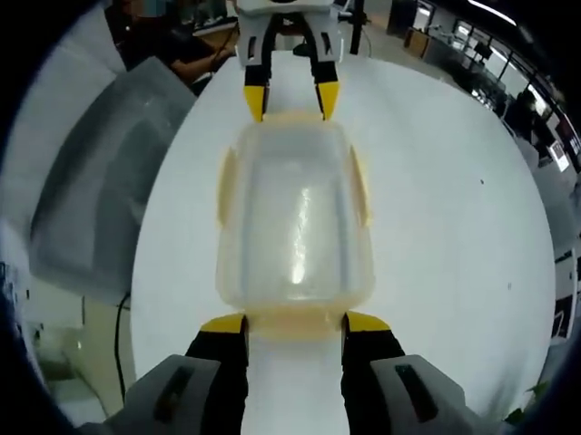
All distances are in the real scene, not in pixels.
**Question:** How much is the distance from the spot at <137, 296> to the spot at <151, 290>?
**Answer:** Around 0.030 metres.

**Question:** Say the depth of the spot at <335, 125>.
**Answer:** Looks like 0.268 metres.

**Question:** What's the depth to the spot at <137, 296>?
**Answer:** Somewhere near 0.177 metres.

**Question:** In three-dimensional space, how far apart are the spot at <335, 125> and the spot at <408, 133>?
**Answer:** I get 0.138 metres.

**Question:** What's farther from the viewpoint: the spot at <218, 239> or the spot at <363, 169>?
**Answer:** The farther one is the spot at <363, 169>.

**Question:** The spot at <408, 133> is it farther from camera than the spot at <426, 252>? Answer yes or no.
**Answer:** Yes

